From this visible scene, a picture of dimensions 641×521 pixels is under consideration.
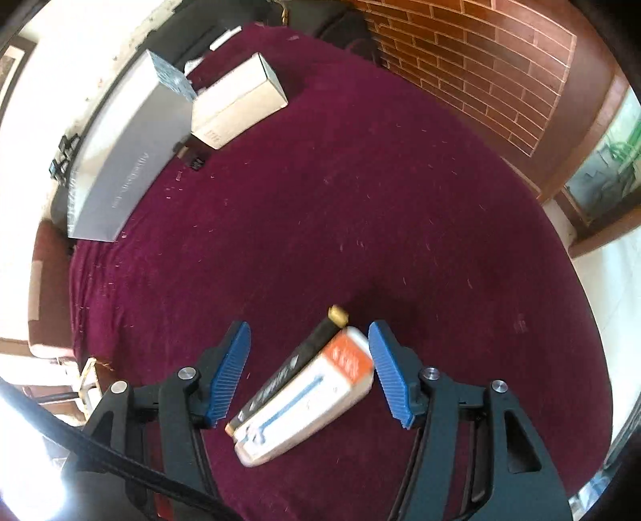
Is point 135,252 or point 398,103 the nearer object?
point 398,103

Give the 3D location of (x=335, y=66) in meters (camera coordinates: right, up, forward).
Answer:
(0.028, 0.205, 0.204)

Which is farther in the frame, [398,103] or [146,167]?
[146,167]

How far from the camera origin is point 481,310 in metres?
0.13

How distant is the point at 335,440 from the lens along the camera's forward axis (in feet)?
0.48

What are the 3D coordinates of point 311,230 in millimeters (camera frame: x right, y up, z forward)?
(1, 22, 186)

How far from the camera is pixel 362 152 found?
0.583ft

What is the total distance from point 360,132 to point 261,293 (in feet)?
0.51

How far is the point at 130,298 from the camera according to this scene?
292 millimetres

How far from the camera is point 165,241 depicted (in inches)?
10.53

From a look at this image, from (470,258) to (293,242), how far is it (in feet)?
0.42

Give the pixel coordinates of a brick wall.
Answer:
(481,60)

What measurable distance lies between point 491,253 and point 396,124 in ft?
0.40

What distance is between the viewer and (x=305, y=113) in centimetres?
20.8

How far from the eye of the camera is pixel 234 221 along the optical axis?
0.724 feet

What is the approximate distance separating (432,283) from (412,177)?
7.6 cm

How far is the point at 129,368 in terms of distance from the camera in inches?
10.84

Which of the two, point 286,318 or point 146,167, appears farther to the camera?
point 146,167
